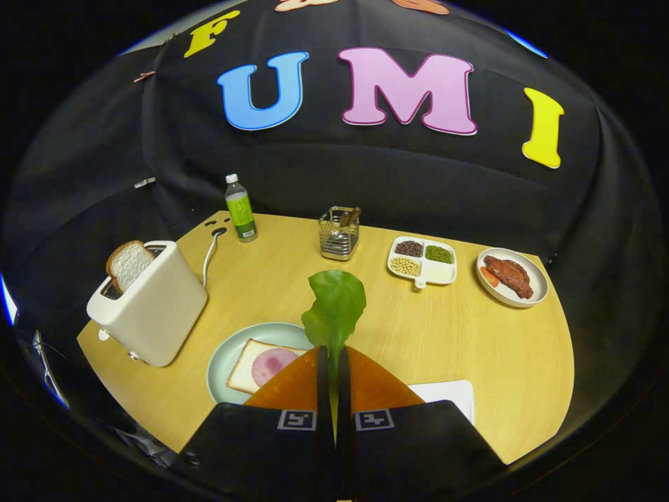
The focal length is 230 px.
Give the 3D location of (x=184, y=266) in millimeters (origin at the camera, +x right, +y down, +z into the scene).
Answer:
(-277, 30, 355)

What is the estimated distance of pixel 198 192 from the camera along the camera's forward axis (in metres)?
0.859

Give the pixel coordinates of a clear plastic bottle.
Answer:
[240, 209]

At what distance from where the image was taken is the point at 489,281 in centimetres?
40.9

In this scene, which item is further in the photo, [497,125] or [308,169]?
[308,169]

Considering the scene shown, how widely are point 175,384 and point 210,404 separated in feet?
0.264

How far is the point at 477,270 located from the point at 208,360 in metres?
0.570

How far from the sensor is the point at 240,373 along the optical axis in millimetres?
265

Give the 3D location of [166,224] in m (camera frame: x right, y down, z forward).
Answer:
(-0.824, -0.161, 0.893)

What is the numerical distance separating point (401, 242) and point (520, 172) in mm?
449

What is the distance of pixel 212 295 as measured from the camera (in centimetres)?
44.4

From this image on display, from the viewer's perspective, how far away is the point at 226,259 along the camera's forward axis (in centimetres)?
57.1

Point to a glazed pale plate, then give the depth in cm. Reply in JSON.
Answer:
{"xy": [233, 348], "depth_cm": 30.7}

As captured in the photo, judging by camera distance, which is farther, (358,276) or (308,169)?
(308,169)

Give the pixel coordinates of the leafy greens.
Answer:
(336, 307)

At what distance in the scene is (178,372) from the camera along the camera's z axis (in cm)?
26.3

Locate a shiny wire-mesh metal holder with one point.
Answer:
(339,233)

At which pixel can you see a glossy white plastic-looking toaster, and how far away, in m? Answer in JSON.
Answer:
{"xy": [152, 307], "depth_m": 0.265}

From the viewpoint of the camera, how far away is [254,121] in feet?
1.928

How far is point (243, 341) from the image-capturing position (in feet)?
1.052

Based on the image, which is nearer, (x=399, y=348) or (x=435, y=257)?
(x=399, y=348)

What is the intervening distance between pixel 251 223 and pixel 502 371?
708 millimetres
